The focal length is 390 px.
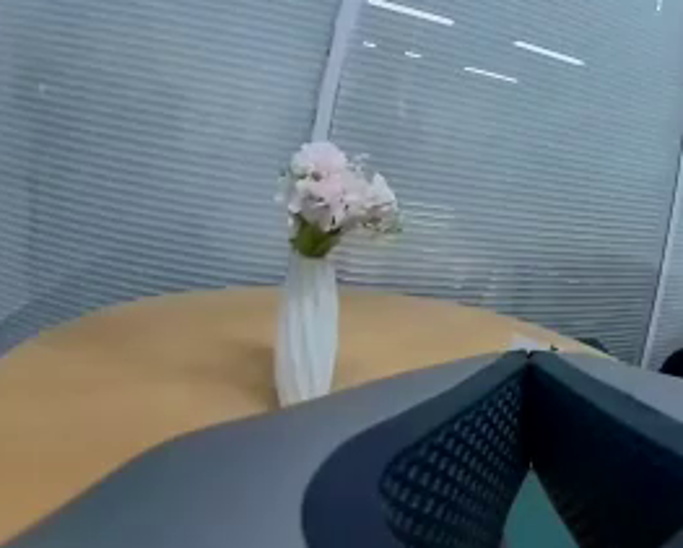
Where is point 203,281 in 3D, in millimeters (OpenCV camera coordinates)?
(-313, 25, 993)

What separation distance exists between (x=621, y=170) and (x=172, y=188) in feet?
3.850

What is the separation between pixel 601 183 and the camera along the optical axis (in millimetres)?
919

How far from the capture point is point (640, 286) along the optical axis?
3.390 feet

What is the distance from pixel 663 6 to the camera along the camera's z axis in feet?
2.366

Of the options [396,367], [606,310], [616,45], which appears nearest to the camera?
[396,367]

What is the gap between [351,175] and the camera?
434mm

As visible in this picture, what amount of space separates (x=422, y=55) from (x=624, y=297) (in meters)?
0.963

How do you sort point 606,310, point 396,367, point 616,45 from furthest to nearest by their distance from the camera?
point 606,310
point 616,45
point 396,367

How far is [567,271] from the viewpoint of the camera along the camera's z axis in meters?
1.005

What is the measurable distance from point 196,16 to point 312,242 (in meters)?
0.704

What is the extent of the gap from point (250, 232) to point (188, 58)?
40.3cm

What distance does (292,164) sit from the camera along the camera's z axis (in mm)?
440

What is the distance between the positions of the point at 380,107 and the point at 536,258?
22.67 inches

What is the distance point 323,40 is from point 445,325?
0.675 meters

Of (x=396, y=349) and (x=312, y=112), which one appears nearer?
(x=396, y=349)

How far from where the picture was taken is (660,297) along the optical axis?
3.430 ft

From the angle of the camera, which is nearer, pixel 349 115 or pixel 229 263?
pixel 349 115

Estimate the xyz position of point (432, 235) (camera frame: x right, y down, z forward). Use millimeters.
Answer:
(215, -91, 966)

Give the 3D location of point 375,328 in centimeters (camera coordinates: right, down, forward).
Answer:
(6.1, 10.4, 80.1)

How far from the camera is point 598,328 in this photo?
3.515ft

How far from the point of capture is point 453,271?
0.996m
